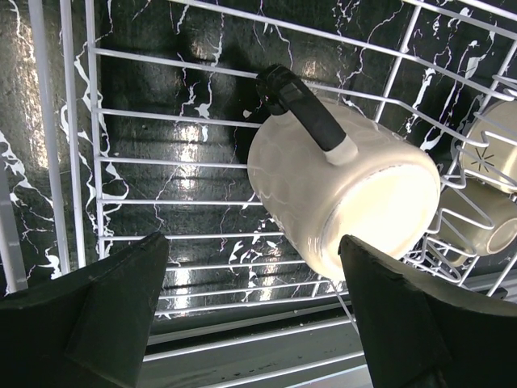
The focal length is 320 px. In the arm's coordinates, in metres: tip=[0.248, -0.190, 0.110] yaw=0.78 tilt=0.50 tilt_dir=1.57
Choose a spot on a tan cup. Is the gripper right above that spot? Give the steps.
Tan cup: at (494, 202)
Where the gripper would land: (208, 161)
Gap right in the image: about 0.239 m
Gap up in the image: about -0.048 m
Image right, in the arm's axes = (cos(yaw), sin(yaw)) = (cos(0.78), sin(0.78)) = (0.711, 0.703)
Image up, in the arm's axes = (-sin(yaw), cos(yaw)) = (-0.703, 0.711)
Move = gap right * image right + gap up * image up = 0.239 * (0.711, 0.703) + (-0.048) * (-0.703, 0.711) = (0.204, 0.134) m
Target = tip + move = (0.248, -0.190) + (0.204, 0.134) = (0.452, -0.056) m
Length of the move = sqrt(0.204^2 + 0.134^2) = 0.244 m
Lined up (within 0.02 m)? 0.244 >= 0.02, so no
